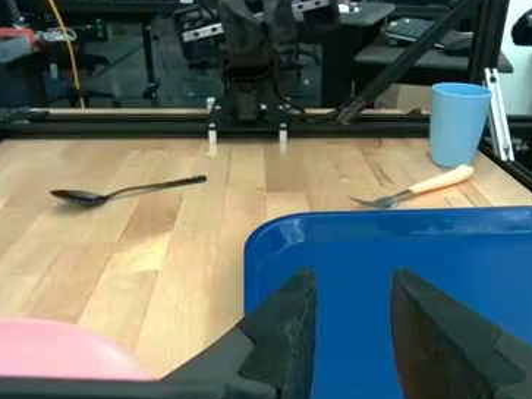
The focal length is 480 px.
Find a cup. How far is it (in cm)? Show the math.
Pixel: (460, 99)
Edge pixels: (430, 123), (484, 128)
Apparent span = sqrt((484 - 430)^2 + (128 - 123)^2) = 54 px
Physical span ≈ 7.4 cm
Distance from the camera = focal length * physical span / apparent span = 480 * 7.4 / 54 = 65.8 cm
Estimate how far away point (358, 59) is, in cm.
118.9
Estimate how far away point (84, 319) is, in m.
0.351
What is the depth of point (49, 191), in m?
0.564
